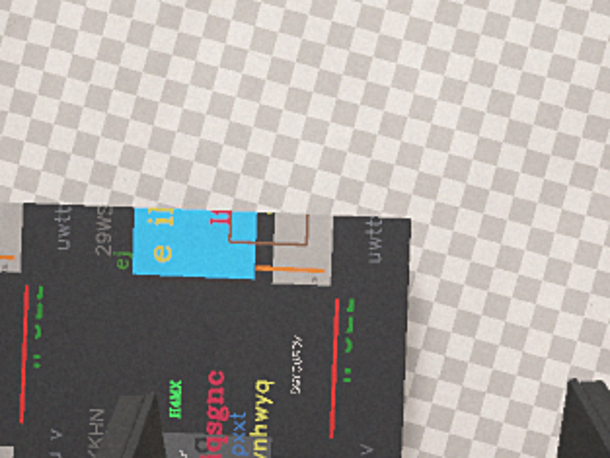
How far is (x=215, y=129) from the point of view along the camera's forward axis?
366 mm

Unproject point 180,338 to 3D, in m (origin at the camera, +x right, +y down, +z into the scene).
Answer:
(-0.053, 0.047, 0.290)

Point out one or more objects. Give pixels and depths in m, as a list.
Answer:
- box (228, 373): 0.288 m

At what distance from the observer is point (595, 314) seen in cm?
34.9

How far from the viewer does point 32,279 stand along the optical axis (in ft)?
0.967

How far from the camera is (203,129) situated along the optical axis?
0.366 metres

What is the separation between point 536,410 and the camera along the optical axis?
350mm

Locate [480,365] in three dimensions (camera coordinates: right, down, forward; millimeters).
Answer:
(93, 73, 353)

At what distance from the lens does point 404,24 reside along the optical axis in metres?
0.360

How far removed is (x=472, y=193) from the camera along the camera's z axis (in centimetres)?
35.5

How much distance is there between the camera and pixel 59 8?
14.70 inches
